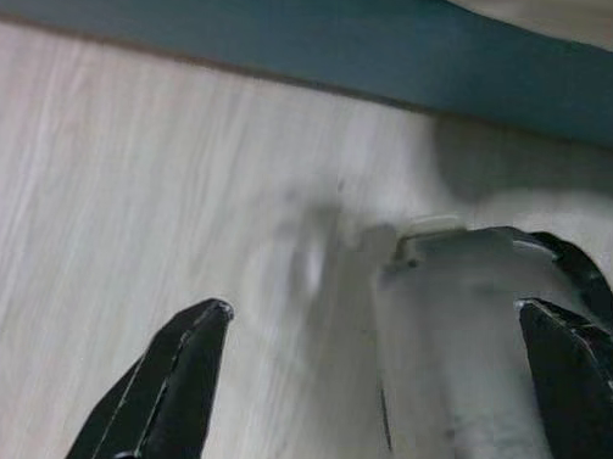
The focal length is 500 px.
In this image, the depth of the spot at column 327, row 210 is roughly 47 centimetres.
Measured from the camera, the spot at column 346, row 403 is 46 centimetres away.
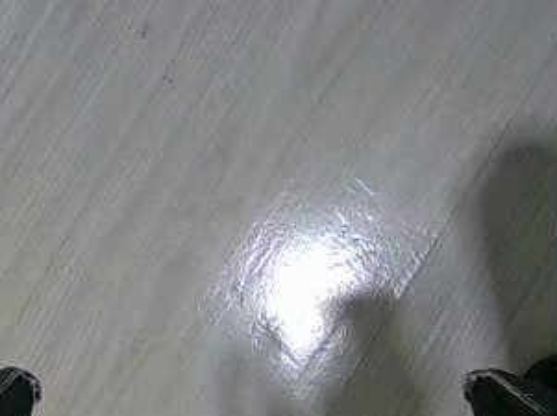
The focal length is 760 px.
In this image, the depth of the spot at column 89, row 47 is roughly 47 centimetres.
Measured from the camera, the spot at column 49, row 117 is 46 centimetres away.
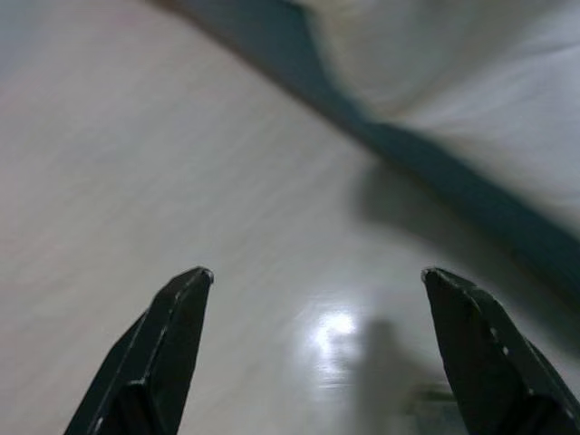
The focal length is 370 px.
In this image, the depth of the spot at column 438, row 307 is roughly 10 centimetres.
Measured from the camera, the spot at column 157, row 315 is 8 centimetres away.
